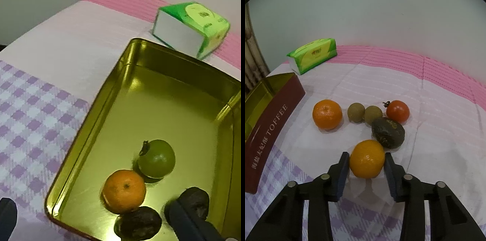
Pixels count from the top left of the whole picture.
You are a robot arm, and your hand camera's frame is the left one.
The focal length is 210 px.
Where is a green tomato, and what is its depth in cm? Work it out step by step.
Position in the image: (156, 158)
Opposite edges: (151, 177), (162, 140)
Span in pixels = sqrt((162 - 151)^2 + (177 - 140)^2) = 39 px
Physical span ≈ 3.7 cm
Depth = focal length * physical span / span in pixels = 210 * 3.7 / 39 = 19.9 cm
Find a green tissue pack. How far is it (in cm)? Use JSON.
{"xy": [191, 29], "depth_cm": 26.3}
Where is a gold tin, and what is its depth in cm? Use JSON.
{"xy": [162, 116], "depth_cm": 24.4}
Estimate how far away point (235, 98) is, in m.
0.242
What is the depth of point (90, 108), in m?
0.183
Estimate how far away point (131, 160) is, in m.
0.216
